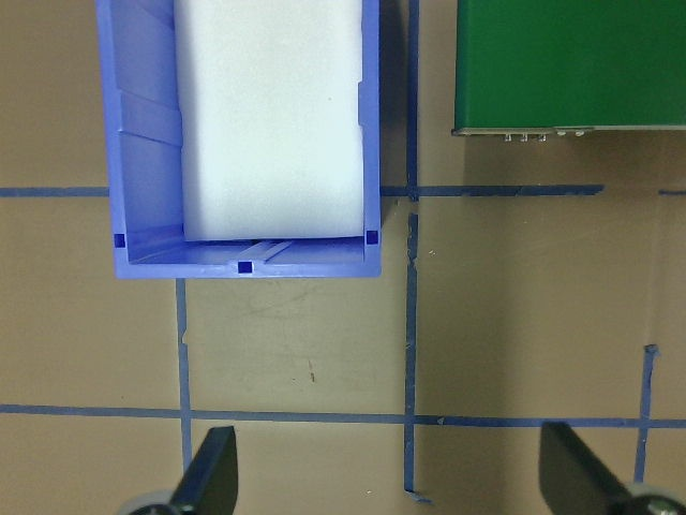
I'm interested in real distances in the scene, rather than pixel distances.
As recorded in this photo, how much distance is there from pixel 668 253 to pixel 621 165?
9.9 centimetres

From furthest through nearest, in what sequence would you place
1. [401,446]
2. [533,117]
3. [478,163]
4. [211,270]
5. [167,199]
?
[401,446] → [478,163] → [167,199] → [533,117] → [211,270]

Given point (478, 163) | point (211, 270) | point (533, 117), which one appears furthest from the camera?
point (478, 163)

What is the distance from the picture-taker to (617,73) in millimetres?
399

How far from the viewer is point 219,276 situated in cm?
36.9

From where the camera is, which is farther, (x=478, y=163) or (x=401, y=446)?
(x=401, y=446)

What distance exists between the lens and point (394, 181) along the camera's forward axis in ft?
1.611

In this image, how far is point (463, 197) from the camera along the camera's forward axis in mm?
489

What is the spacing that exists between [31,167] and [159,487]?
37.3 cm

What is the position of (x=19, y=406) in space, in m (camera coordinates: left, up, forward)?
(0.366, -0.166, 0.553)

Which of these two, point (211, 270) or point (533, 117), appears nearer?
point (211, 270)

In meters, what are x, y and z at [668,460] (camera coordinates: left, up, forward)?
(-0.332, -0.210, 0.510)

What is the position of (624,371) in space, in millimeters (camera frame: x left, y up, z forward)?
(-281, -115, 501)

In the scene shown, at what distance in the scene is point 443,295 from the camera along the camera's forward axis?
50.4cm

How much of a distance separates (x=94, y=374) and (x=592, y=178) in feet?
1.821

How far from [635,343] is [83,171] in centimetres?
58.9

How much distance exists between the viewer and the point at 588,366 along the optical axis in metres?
0.503

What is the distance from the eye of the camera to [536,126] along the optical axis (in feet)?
1.334

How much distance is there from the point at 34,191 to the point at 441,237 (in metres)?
0.424

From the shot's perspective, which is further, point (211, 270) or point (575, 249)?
point (575, 249)

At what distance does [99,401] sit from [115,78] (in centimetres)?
35.8

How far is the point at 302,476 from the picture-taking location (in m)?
0.541

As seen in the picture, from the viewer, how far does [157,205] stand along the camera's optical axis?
424mm
